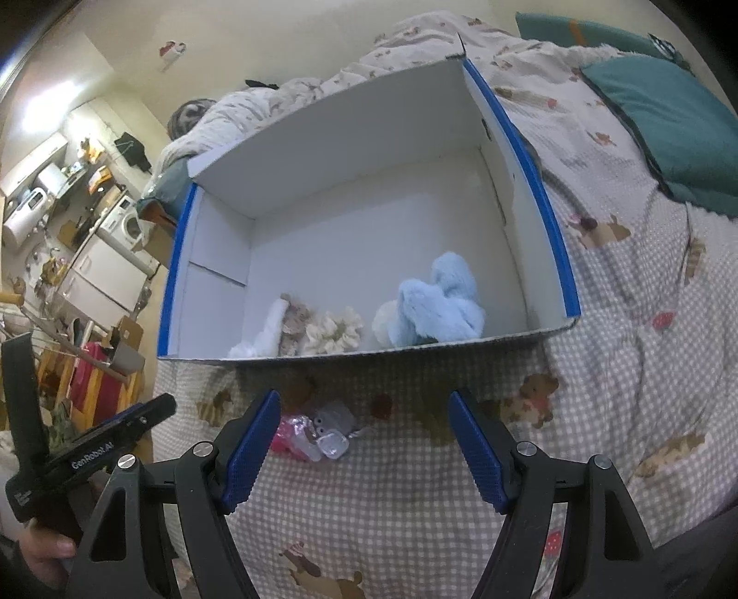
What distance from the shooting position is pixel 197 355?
27.5 centimetres

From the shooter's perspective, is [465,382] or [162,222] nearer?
[465,382]

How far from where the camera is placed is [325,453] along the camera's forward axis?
207 millimetres

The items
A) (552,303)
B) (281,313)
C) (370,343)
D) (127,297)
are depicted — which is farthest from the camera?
(127,297)

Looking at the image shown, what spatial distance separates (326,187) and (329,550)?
1.255ft

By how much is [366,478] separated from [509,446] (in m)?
0.155

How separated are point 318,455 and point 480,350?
159 millimetres

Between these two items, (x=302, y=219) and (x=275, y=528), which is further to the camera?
(x=302, y=219)

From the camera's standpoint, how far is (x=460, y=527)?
0.454 feet

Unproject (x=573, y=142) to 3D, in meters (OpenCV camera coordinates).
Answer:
(0.287, -0.246, 0.257)

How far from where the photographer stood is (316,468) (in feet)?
0.711

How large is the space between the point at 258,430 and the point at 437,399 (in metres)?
0.161

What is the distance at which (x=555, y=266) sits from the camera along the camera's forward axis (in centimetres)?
11.5

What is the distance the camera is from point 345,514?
177 millimetres

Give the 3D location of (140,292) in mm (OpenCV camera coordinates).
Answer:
(-2205, -260, 2112)

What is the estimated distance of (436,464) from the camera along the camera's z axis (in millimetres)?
183

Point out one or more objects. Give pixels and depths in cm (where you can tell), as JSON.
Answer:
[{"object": "teal pillow", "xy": [664, 111]}, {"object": "cream scrunchie", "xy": [337, 330], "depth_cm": 26.4}]

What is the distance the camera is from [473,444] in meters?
0.085
